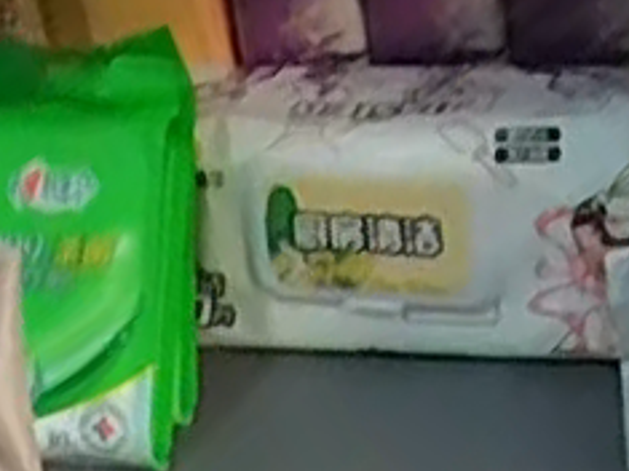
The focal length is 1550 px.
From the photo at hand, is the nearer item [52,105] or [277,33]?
[52,105]

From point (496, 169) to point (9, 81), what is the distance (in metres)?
0.18

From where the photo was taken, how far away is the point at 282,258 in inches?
23.07

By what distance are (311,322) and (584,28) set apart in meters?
0.15

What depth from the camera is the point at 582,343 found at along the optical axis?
1.855 ft

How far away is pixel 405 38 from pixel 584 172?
0.374 ft

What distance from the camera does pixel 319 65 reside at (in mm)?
624

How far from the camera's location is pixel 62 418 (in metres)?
0.55

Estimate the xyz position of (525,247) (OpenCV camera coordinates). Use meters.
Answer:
(0.076, 0.004, 0.554)

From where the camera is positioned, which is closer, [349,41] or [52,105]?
[52,105]

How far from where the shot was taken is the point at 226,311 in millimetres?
609

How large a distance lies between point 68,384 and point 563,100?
7.98 inches

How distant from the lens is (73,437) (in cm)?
54.9

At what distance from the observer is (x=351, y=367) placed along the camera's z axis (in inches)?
24.26

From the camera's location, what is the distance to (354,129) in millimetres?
561

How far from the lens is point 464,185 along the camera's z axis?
0.55m

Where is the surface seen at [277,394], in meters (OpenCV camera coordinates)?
(-0.015, 0.065, 0.633)

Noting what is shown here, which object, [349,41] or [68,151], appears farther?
[349,41]

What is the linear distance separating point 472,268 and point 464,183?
0.108 feet

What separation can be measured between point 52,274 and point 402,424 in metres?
0.17

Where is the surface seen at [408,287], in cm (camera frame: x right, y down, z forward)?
(3.5, 1.9, 57.5)
